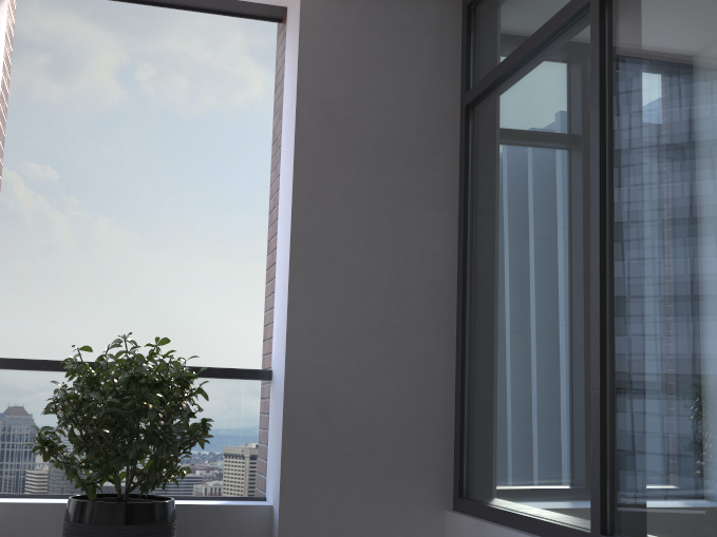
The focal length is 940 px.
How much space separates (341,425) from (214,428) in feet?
2.04

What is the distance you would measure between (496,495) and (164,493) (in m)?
1.49

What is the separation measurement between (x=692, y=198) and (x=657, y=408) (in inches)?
24.0

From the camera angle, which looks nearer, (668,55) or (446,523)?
(668,55)

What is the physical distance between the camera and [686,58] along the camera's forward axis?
2.71 m

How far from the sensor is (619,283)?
298 cm

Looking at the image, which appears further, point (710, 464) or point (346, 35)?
point (346, 35)

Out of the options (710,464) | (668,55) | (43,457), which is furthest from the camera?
(43,457)

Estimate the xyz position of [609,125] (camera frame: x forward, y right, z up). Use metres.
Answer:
(3.11, 0.83, 0.47)

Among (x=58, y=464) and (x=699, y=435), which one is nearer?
(x=699, y=435)

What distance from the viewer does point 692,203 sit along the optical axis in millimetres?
2633

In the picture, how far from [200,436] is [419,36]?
213 centimetres

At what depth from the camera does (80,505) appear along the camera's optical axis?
3534mm

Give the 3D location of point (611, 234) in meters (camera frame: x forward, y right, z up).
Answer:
(3.04, 0.82, 0.11)

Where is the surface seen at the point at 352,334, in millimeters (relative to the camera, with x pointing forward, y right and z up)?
(4149, -28, -296)

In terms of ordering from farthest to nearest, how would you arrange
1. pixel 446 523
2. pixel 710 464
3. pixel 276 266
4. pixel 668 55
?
pixel 276 266 > pixel 446 523 > pixel 668 55 > pixel 710 464

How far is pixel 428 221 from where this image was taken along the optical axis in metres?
4.32

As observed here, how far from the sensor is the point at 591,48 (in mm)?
3218

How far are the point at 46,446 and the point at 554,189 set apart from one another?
215 cm

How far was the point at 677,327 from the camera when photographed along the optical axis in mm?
2653

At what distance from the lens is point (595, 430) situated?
9.84 feet

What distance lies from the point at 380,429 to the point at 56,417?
1435 millimetres

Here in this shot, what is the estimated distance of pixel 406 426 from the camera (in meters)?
4.15
